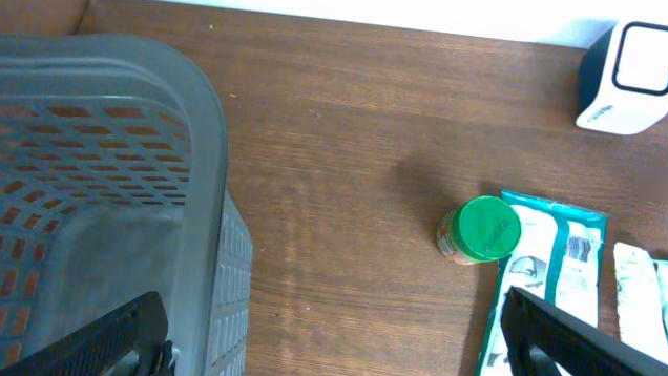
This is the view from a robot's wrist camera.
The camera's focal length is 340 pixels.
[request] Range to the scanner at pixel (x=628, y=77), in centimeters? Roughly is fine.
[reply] 42 cm
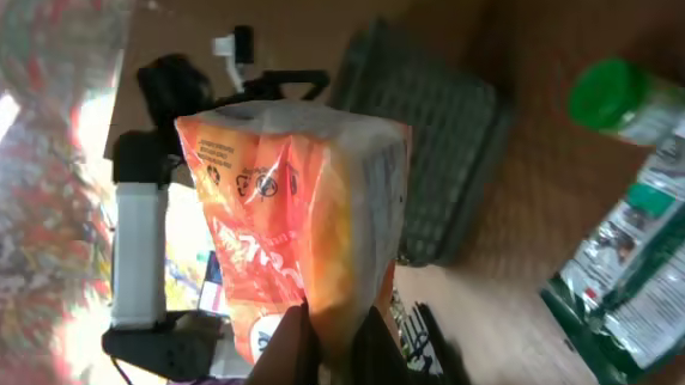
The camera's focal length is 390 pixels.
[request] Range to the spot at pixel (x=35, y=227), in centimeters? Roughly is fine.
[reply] 271 cm
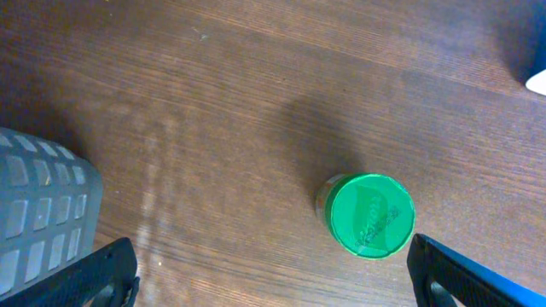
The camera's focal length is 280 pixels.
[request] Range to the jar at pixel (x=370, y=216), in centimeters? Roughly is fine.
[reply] 22 cm
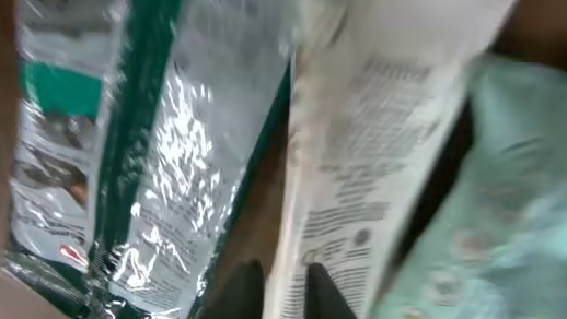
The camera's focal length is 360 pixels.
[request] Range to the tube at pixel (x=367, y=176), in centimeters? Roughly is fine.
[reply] 12 cm
